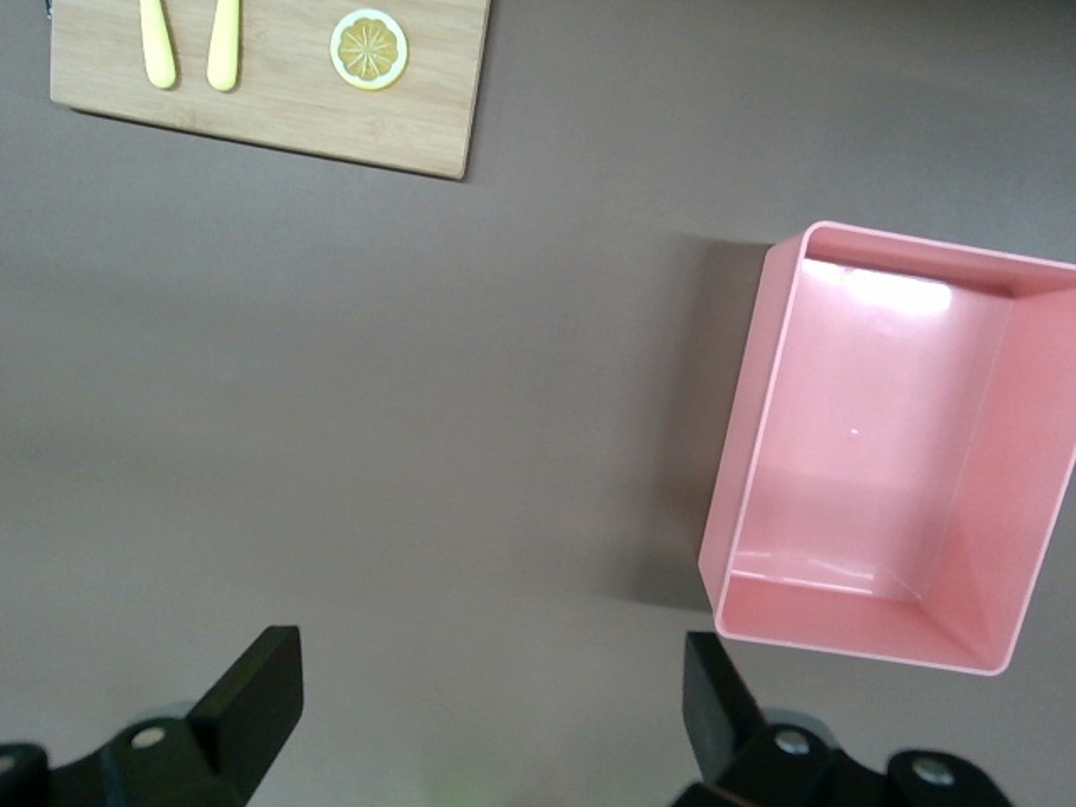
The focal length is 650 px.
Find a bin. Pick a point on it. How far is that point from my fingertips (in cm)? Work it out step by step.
Where the fingertips would meet: pixel (499, 643), depth ≈ 16.4 cm
Bin: pixel (738, 488), depth ≈ 51.3 cm
Ahead = object depth - fingertip depth = 51.3 - 16.4 = 34.9 cm
Right of the fingertips ≈ 16.6 cm
Down from the fingertips ≈ 0.5 cm
Straight-line distance = √(ahead² + right² + down²) = √(34.9² + 16.6² + 0.5²) = 38.6 cm
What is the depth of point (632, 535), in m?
0.60
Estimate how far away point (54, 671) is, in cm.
62.1
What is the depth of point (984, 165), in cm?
54.2
